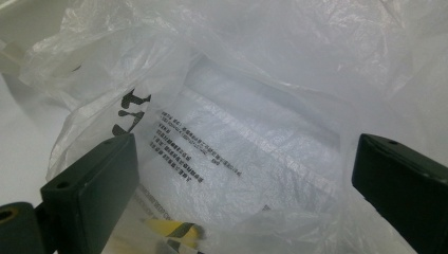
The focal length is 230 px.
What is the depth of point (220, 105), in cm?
18.7
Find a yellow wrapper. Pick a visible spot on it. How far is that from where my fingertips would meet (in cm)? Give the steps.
Where the fingertips would meet: pixel (241, 140), depth ≈ 11.2 cm
Yellow wrapper: pixel (172, 228), depth ≈ 13.0 cm
Forward = object depth - fingertip depth = 13.0 - 11.2 = 1.8 cm
Right of the fingertips ≈ -3.8 cm
Down from the fingertips ≈ 5.1 cm
Straight-line distance = sqrt(forward^2 + right^2 + down^2) = sqrt(1.8^2 + (-3.8)^2 + 5.1^2) = 6.6 cm
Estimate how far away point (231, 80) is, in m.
0.195
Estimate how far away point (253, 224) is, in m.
0.137
